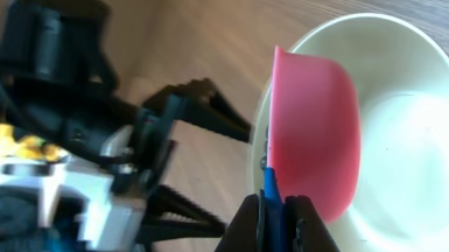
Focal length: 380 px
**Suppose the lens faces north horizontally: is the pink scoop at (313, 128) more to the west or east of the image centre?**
east

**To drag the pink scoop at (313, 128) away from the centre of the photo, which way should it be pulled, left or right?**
right

